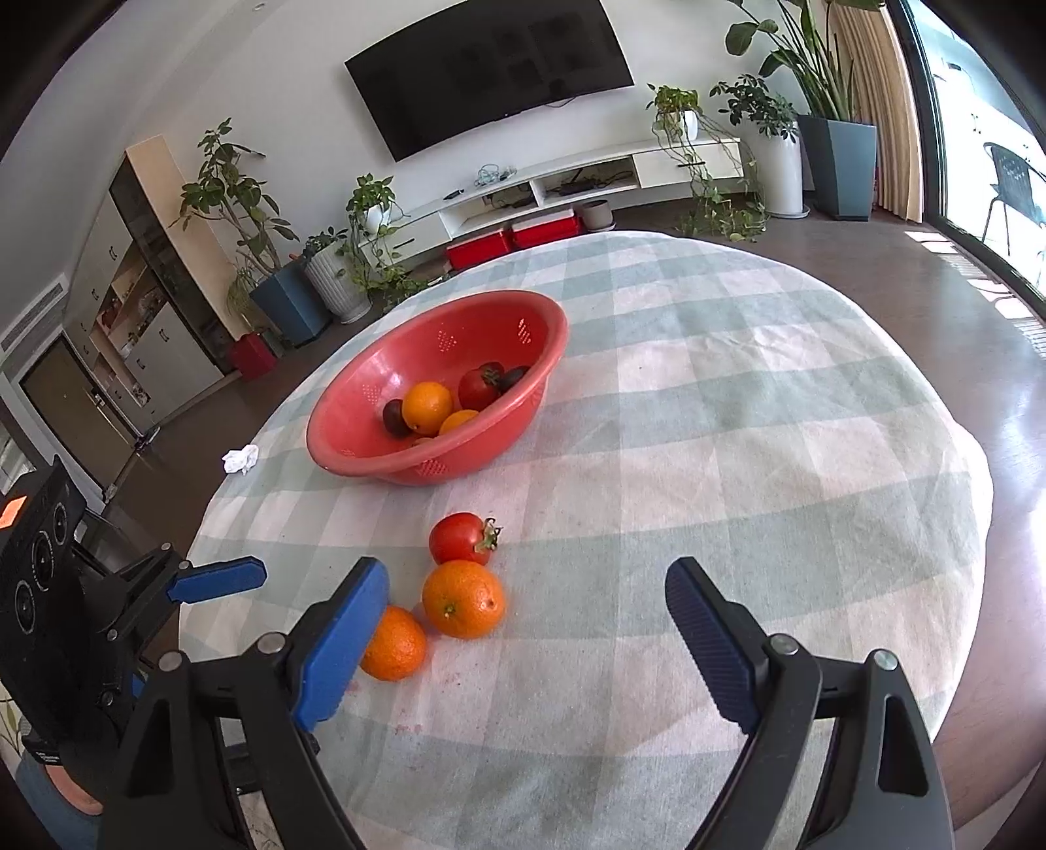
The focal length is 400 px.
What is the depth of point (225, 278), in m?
2.19
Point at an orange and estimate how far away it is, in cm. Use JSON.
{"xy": [463, 597], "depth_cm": 16.5}
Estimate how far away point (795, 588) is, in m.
0.14
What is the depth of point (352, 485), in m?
0.29
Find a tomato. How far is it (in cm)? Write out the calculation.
Location: (459, 535)
Edge pixels: (429, 537), (497, 539)
Apparent span = √((497 - 429)² + (539 - 537)²) = 68 px
Physical span ≈ 3.5 cm
Distance from the camera = focal length × physical span / apparent span = 400 × 3.5 / 68 = 20.6 cm
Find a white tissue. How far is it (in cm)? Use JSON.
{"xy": [241, 458], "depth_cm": 37.5}
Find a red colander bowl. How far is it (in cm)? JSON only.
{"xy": [514, 329], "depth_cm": 30.3}
